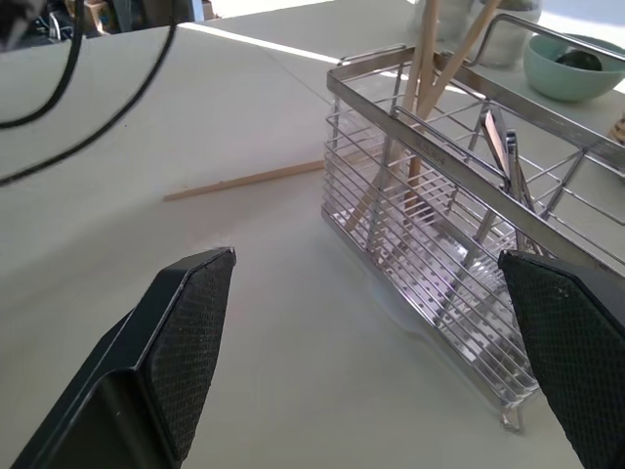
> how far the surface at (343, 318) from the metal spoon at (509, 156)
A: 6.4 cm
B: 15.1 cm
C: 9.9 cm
B
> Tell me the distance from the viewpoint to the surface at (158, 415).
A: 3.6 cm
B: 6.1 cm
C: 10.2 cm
B
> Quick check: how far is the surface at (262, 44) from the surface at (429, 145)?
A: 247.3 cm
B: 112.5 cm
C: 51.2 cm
C
